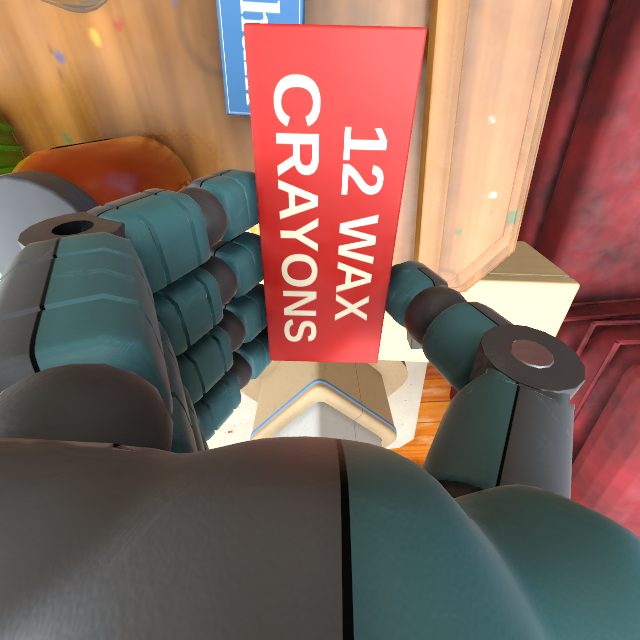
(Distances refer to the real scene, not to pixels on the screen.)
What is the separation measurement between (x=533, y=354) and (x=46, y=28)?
0.40 metres

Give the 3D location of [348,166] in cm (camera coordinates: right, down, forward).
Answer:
(1.1, -5.9, 12.8)

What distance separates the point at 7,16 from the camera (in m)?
0.26

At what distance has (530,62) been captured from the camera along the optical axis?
27.5cm

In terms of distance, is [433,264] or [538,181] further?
[538,181]

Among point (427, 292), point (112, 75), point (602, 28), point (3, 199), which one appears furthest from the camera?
point (602, 28)

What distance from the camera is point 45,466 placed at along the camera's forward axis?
0.04 m

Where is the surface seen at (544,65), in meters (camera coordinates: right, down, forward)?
(0.192, -0.218, 0.284)

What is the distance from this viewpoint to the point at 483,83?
283 millimetres

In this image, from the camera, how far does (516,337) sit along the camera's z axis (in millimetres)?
117

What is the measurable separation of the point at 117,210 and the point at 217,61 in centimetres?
25.3

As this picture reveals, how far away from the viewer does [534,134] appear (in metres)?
0.32

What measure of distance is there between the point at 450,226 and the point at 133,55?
322mm

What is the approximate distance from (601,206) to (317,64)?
2.783 ft

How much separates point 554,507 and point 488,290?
0.55 m

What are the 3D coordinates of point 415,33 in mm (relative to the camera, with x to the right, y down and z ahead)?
(31, -92, 106)

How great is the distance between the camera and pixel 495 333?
0.12 m

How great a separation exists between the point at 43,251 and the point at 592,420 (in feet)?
3.08

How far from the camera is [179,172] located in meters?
0.30

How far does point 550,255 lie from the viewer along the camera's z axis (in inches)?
31.04

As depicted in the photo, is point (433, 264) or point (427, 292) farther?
point (433, 264)

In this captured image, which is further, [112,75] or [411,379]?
[411,379]

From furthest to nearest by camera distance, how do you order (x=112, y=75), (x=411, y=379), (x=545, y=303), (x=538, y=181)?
(x=411, y=379) > (x=538, y=181) > (x=545, y=303) > (x=112, y=75)
